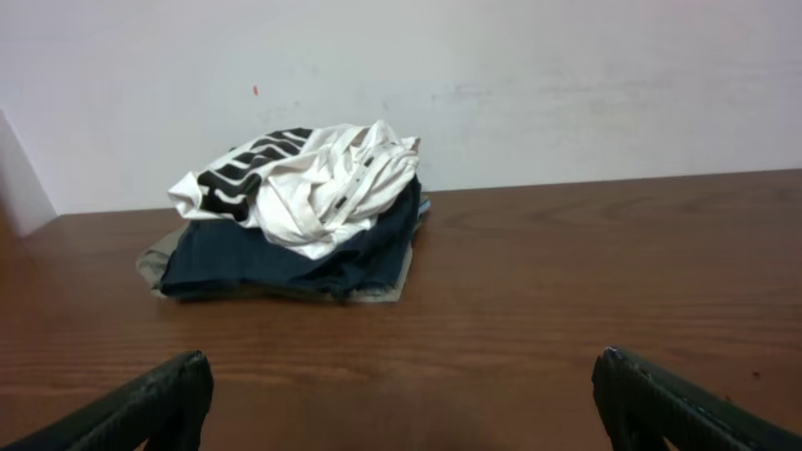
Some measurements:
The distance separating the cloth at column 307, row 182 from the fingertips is 31.5cm.
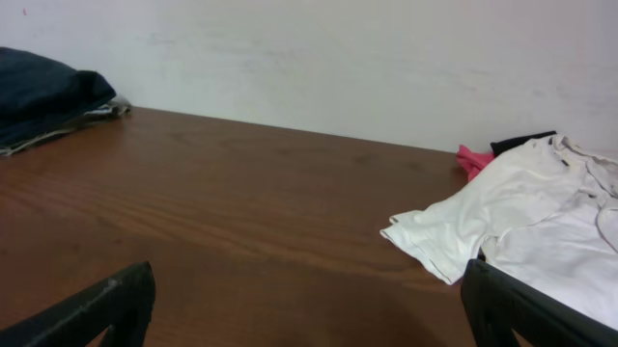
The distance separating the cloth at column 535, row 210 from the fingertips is 42.2cm.
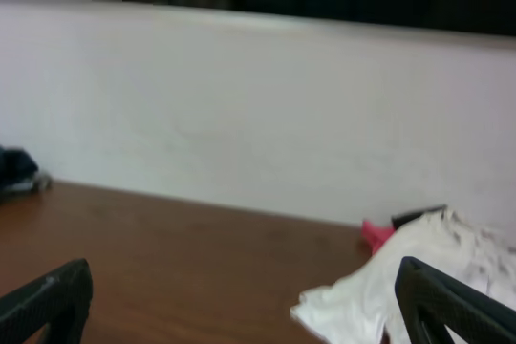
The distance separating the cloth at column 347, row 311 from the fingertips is 34.7cm.
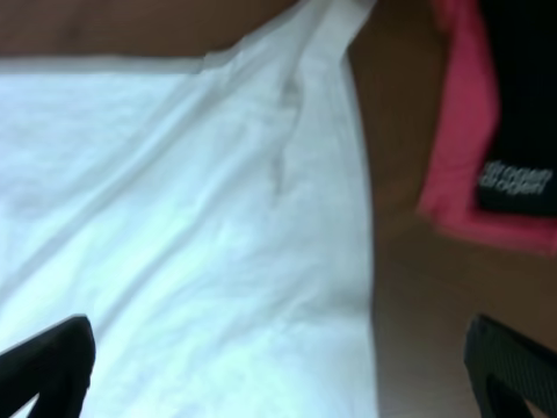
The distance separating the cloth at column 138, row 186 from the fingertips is 28.2cm.
